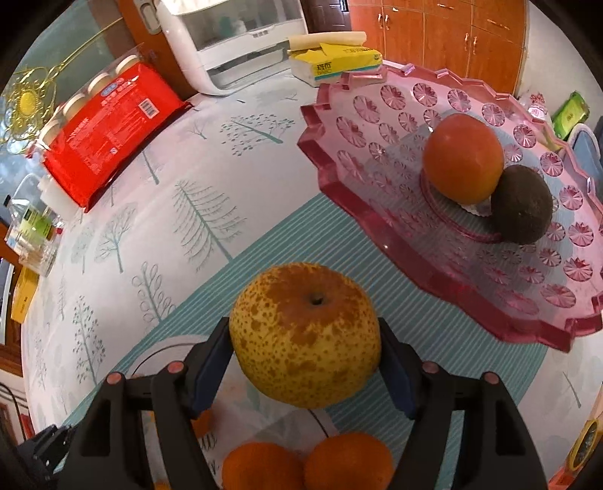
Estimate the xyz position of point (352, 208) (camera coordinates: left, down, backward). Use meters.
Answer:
(-0.020, -0.020, -0.089)

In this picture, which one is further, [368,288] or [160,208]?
[160,208]

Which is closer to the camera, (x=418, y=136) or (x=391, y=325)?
(x=391, y=325)

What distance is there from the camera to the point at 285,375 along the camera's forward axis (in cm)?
7.4

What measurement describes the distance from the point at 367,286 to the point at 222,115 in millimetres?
334

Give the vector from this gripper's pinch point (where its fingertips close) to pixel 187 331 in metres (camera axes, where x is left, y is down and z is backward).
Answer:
(0.086, 0.017, -0.021)

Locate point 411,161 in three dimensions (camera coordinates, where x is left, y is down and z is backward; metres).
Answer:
(-0.097, -0.087, -0.173)

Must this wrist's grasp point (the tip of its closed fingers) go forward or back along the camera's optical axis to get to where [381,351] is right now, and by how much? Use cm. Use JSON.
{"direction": "back", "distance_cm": 3.8}

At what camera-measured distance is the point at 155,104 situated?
0.293 meters

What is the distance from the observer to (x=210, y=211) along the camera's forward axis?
200mm

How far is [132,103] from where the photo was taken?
258mm

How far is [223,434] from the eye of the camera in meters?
0.113

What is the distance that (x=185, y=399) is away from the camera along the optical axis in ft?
0.197

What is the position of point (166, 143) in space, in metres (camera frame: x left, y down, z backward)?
(0.230, -0.197, -0.304)

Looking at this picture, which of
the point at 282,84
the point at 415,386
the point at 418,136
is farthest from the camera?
the point at 282,84

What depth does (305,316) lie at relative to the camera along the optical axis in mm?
80

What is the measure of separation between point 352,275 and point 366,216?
6.8cm

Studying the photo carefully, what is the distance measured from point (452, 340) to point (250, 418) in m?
0.136

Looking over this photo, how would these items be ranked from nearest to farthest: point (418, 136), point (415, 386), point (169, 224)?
point (415, 386) → point (418, 136) → point (169, 224)

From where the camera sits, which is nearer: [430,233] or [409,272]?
[409,272]

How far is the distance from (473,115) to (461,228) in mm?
147

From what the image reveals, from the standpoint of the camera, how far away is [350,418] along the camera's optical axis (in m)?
0.109

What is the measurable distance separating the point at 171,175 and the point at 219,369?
0.259 metres

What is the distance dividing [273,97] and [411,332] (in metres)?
0.361

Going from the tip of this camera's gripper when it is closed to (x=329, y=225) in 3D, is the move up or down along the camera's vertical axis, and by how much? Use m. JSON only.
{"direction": "up", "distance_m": 0.061}

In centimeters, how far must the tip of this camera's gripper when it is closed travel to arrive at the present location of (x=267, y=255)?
6.1

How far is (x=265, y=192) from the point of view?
0.196 meters
